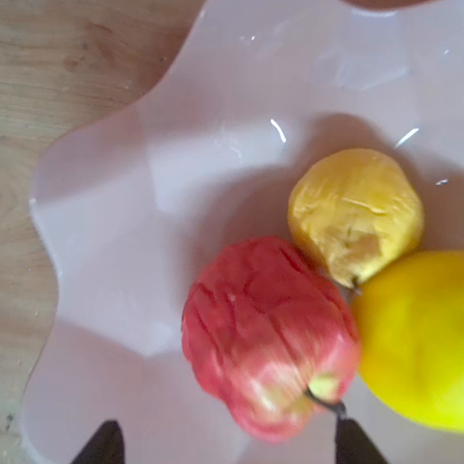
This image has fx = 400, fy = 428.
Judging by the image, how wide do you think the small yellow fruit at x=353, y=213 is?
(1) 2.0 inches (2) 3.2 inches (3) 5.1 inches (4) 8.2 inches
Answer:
1
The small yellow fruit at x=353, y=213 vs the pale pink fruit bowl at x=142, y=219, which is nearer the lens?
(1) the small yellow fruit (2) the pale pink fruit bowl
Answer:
1
